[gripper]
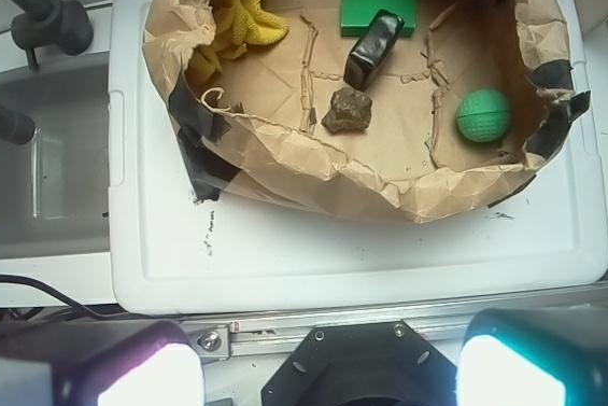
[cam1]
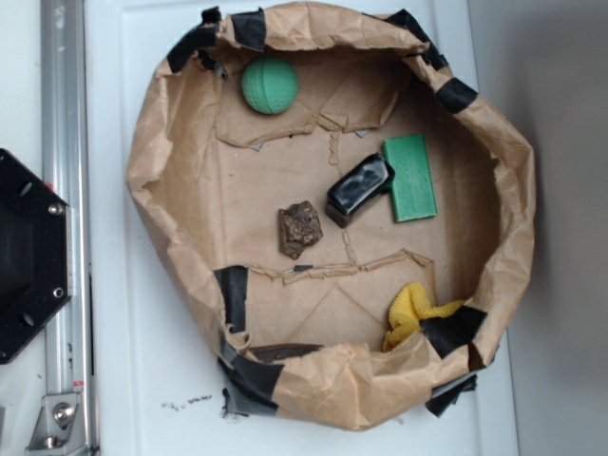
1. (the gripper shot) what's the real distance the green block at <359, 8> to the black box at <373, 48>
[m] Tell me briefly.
Close to 0.053 meters.
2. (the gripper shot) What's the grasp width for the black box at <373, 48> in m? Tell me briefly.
Somewhere near 0.023 meters.
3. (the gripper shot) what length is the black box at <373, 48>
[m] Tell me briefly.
I'd guess 0.061 meters.
